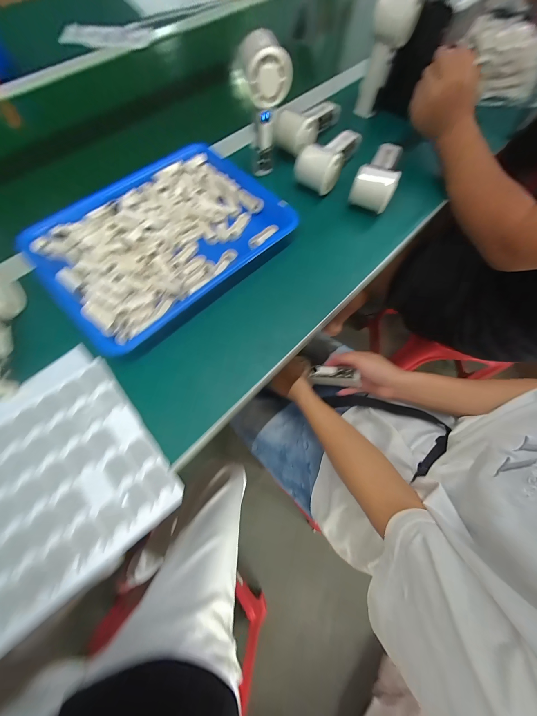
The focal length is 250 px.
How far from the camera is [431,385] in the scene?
0.388 metres

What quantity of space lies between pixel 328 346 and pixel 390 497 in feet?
1.073

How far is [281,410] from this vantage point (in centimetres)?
50.3

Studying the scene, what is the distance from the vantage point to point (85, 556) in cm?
24.2

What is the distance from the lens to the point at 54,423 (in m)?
0.286

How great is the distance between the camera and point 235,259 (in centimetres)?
36.7

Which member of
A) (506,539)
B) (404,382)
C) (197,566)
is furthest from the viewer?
(197,566)

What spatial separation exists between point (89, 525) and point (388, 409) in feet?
1.443

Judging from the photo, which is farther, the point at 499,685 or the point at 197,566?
the point at 197,566

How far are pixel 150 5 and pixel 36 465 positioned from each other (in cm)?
117.9

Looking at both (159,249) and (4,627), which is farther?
(159,249)

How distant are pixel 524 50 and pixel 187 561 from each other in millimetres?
1289

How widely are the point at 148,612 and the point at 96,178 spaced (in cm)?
80.6

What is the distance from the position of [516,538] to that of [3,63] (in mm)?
1077

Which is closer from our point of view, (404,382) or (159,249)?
(159,249)

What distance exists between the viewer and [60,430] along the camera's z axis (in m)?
0.284

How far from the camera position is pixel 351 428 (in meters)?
0.375

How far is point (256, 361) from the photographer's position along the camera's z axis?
0.477 m

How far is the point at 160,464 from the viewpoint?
0.277 metres

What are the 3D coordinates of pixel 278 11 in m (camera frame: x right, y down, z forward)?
(0.030, -1.048, 0.753)

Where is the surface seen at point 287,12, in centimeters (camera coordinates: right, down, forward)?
(5.9, -107.0, 77.0)

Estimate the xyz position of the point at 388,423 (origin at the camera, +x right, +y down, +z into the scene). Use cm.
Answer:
(20.0, 10.9, 41.8)

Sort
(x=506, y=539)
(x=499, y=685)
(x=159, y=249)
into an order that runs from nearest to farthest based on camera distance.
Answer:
(x=499, y=685), (x=506, y=539), (x=159, y=249)
